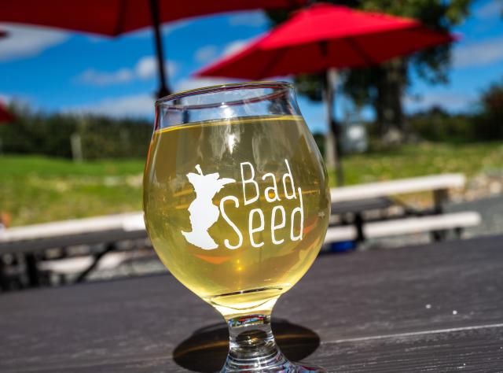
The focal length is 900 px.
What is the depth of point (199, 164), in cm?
41.4
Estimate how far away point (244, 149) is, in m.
0.414
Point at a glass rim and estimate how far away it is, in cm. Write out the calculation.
Location: (222, 88)
Endpoints: (156, 102), (292, 85)
Size in pixels = sqrt((292 - 156)^2 + (102 - 85)^2) = 137 px
Physical size ≈ 6.4 cm
Depth = focal length * physical size / size in pixels = 900 * 6.4 / 137 = 42.0 cm
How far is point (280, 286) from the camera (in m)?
0.419
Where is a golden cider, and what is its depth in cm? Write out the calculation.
Location: (236, 207)
Endpoints: (225, 120), (249, 312)
Size in pixels = sqrt((249 - 225)^2 + (312 - 120)^2) = 193 px
Physical size ≈ 8.9 cm
Depth = focal length * physical size / size in pixels = 900 * 8.9 / 193 = 41.5 cm
